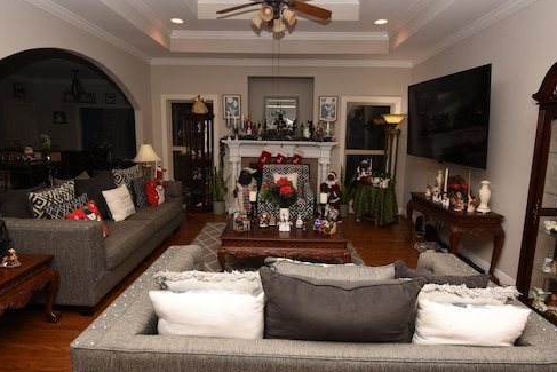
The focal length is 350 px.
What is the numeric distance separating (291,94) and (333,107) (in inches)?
44.9

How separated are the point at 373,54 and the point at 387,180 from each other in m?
1.94

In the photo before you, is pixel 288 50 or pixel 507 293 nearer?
pixel 507 293

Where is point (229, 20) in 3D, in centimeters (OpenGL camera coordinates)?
(-64, 215, -450)

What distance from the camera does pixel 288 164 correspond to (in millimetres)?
5577

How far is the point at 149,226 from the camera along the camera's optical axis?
3.62 m

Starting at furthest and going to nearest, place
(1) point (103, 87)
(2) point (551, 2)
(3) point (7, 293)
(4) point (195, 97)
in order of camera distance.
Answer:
1. (1) point (103, 87)
2. (4) point (195, 97)
3. (2) point (551, 2)
4. (3) point (7, 293)

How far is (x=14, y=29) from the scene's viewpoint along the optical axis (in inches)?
114

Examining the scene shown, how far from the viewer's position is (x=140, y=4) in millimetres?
3902

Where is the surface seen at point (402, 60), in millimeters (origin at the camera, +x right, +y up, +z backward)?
(2032, 2076, -5791)

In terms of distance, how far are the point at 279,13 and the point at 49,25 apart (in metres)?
2.23

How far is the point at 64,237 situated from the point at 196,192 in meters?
3.54

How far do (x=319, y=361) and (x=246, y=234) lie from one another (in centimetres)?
223

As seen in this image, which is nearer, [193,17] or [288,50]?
[193,17]

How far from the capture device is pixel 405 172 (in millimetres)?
6177

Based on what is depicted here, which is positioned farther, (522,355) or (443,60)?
(443,60)

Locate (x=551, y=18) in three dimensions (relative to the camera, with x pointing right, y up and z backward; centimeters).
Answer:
(220, 134, -286)

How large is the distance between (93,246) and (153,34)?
3153 mm

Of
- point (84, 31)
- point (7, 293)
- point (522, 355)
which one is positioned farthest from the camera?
point (84, 31)

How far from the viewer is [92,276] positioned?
2.62 meters

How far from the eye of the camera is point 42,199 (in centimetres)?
284

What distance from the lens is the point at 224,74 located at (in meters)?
6.00

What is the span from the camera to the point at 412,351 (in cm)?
124
